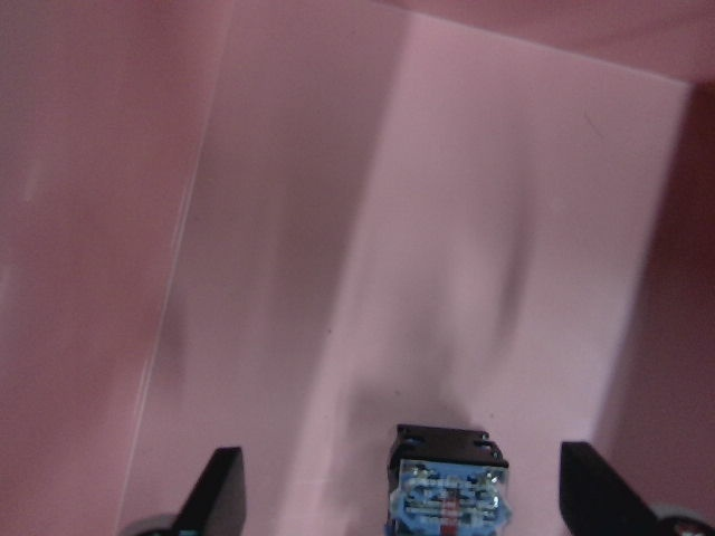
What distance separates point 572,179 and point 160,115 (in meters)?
0.134

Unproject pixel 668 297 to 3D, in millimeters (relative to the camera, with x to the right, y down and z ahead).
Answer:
(107, 10, 179)

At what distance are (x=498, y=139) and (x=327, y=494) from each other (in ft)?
0.456

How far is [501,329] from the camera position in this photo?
181 millimetres

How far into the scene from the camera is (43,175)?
11.2cm

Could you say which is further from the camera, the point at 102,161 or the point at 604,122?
the point at 604,122

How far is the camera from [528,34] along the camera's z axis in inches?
6.67

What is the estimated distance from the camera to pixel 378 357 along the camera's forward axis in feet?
0.600

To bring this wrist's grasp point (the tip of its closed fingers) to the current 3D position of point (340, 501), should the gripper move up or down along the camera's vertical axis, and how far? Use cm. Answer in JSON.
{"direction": "down", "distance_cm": 2.6}

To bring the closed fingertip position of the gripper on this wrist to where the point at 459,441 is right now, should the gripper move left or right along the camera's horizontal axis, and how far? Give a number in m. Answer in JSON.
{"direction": "right", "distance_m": 0.021}

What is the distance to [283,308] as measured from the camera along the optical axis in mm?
182

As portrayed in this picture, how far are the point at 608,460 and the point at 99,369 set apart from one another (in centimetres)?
17.3

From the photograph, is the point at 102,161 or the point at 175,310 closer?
the point at 102,161

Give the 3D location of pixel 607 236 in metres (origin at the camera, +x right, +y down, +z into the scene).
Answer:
(0.085, -0.012, 0.178)

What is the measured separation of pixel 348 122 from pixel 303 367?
0.087 metres

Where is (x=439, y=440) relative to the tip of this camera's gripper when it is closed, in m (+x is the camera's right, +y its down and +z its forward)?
(0.014, -0.001, 0.011)

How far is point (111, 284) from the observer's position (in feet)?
0.493

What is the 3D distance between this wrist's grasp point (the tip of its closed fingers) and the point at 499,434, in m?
0.045

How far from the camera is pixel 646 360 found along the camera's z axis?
0.594ft

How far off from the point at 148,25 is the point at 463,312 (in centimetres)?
12.9

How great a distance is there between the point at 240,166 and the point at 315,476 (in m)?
0.113

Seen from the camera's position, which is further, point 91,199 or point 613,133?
point 613,133

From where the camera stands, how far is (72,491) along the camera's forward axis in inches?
6.21

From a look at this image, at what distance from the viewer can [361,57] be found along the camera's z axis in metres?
0.175

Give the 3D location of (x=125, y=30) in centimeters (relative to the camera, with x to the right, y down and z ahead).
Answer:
(-5.7, -5.9, 12.6)
